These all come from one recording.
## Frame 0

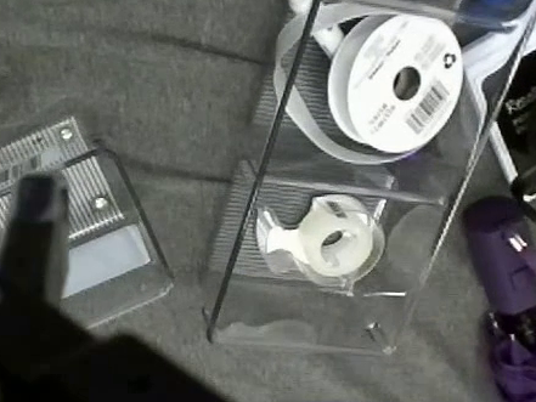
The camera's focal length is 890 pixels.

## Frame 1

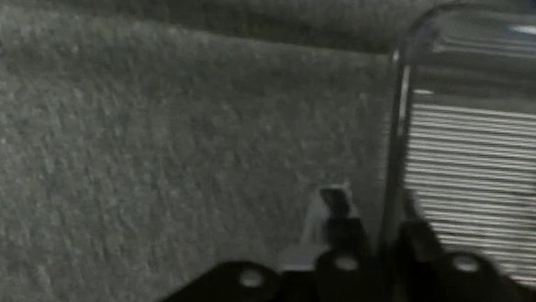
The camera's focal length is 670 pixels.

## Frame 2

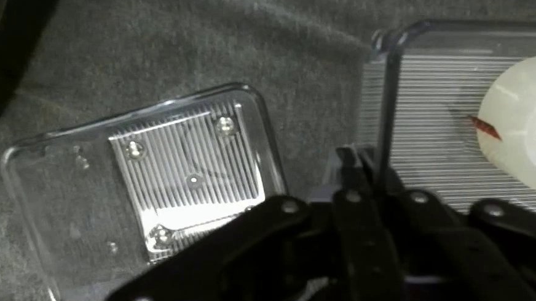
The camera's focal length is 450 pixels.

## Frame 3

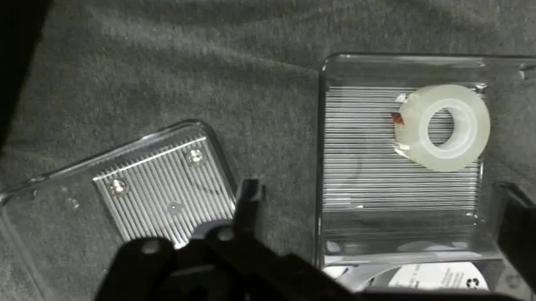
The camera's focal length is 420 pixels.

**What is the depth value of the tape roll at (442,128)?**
0.266 metres

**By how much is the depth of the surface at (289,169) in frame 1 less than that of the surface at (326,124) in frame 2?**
0.054 metres

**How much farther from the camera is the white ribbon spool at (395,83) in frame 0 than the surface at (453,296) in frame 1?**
0.424 metres

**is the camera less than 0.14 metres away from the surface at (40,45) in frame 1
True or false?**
False

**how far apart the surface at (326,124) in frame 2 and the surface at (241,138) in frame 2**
0.049 metres

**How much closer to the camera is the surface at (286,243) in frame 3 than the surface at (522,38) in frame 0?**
0.236 metres

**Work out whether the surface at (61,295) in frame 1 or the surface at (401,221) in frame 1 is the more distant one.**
The surface at (61,295) in frame 1

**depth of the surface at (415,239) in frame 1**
0.143 metres

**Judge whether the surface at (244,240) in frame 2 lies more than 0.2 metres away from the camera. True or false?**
False

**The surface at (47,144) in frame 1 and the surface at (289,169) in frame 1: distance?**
0.072 metres

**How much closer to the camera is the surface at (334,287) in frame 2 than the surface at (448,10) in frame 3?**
0.169 metres

